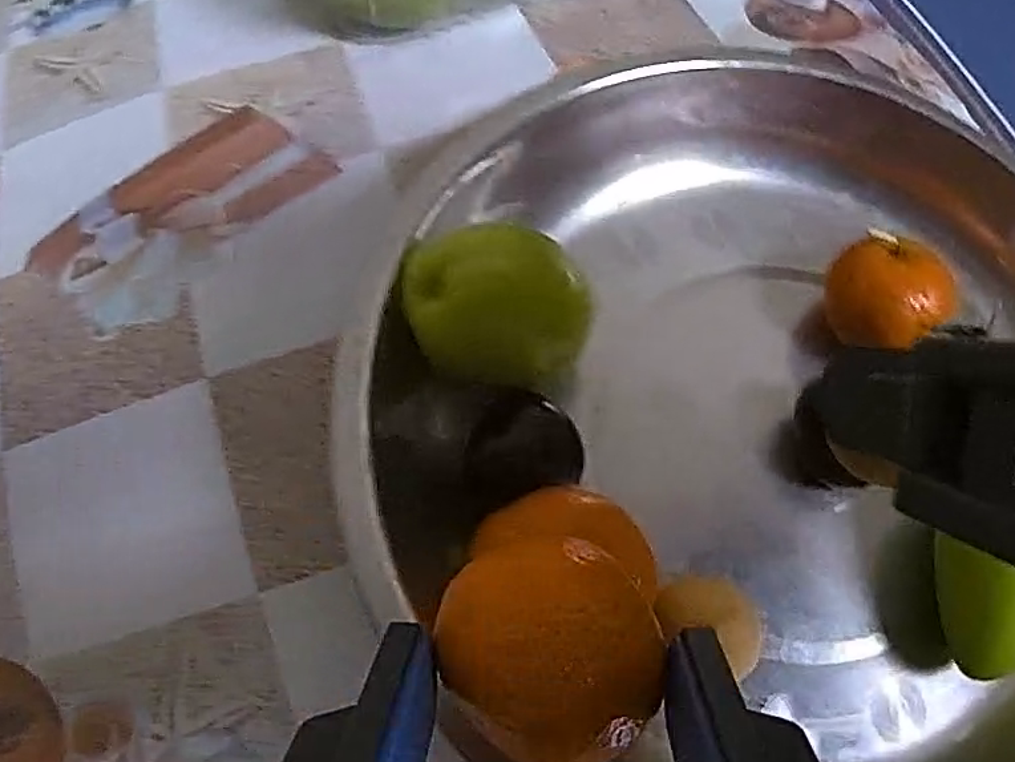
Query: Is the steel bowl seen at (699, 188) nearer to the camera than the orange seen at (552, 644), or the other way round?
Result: orange
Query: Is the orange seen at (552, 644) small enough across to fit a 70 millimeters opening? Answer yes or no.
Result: Yes
